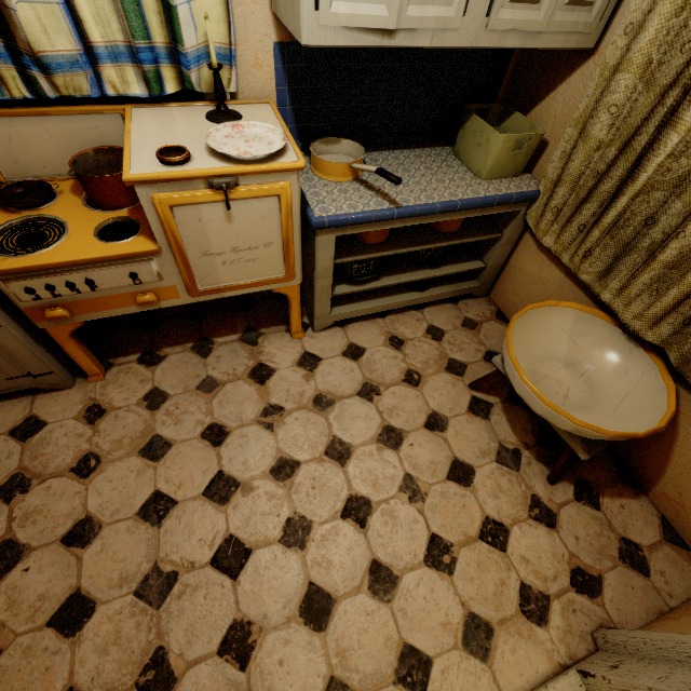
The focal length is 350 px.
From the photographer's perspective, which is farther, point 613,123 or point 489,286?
point 489,286

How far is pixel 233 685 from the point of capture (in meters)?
1.20

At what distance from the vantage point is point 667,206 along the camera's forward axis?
134 cm

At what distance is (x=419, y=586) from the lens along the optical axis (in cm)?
142

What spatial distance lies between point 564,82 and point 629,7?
39 centimetres

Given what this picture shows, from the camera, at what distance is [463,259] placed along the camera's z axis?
7.47 feet

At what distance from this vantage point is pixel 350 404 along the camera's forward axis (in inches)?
74.2

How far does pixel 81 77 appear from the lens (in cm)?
135

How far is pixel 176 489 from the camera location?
1.56 meters

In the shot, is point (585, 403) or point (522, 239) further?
point (522, 239)

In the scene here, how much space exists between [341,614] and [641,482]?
1.60 meters

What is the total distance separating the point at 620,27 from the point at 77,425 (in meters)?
2.89

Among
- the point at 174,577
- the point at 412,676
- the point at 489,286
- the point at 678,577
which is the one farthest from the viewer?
the point at 489,286

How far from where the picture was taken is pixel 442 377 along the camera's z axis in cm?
204

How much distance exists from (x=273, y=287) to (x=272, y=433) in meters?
0.74

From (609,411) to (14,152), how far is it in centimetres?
278

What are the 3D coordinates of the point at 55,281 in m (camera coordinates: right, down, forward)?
(-1.12, -0.25, 1.33)

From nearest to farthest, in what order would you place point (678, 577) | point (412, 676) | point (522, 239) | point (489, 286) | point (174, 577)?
point (412, 676)
point (174, 577)
point (678, 577)
point (522, 239)
point (489, 286)

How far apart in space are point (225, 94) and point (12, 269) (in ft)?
3.42

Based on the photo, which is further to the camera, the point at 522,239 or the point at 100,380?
the point at 522,239

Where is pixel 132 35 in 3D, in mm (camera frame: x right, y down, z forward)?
(-791, -1151, 1281)

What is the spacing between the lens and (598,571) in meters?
1.50

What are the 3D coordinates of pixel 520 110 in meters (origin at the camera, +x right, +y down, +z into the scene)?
(0.98, -1.31, 1.93)
